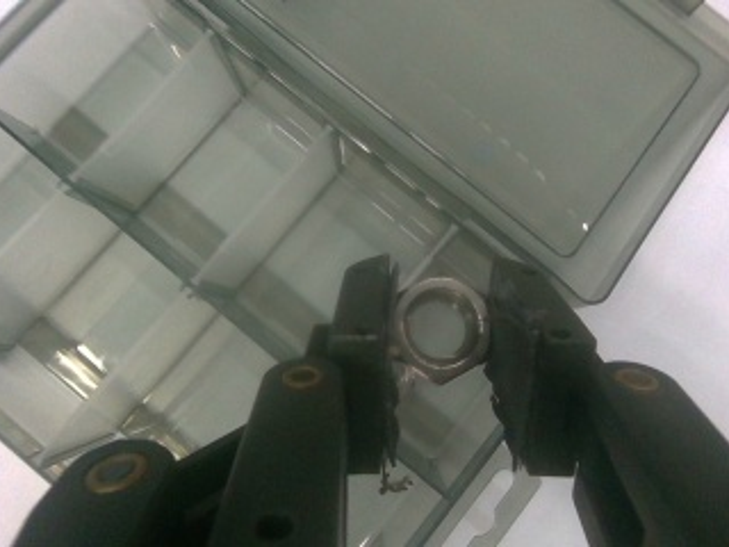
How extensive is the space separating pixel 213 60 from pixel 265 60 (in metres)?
0.02

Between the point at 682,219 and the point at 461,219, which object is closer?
the point at 461,219

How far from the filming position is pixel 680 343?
181mm

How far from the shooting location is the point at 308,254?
0.612 ft

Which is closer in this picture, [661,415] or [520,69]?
[661,415]

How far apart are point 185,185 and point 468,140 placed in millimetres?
109

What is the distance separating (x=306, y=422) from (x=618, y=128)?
180 mm

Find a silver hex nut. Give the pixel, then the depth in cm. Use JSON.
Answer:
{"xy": [438, 329], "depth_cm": 10.0}

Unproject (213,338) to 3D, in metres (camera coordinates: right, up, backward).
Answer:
(-0.055, -0.024, -0.184)

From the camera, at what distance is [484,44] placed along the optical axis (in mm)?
192

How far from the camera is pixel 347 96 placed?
0.628 feet

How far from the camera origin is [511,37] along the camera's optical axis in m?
0.19

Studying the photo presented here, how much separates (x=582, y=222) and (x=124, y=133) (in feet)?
0.52

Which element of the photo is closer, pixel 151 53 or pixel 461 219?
pixel 461 219

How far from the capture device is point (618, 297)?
183mm

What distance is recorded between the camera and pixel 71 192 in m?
0.15

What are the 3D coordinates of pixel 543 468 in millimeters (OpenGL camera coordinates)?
(27, -30, -74)

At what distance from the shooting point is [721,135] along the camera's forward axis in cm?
18.8
